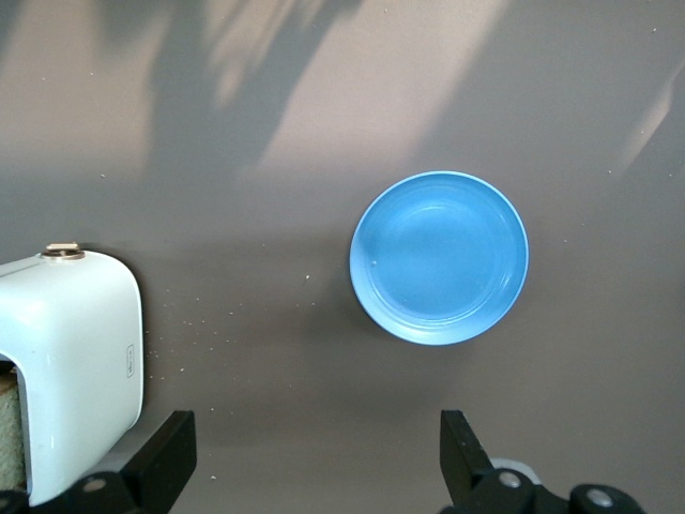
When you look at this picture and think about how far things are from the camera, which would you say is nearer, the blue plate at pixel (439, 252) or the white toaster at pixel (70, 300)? the white toaster
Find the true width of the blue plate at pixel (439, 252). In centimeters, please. 19.8 cm
